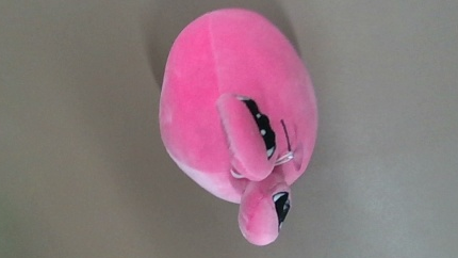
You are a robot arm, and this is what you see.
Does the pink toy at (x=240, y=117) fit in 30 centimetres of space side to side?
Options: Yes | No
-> Yes
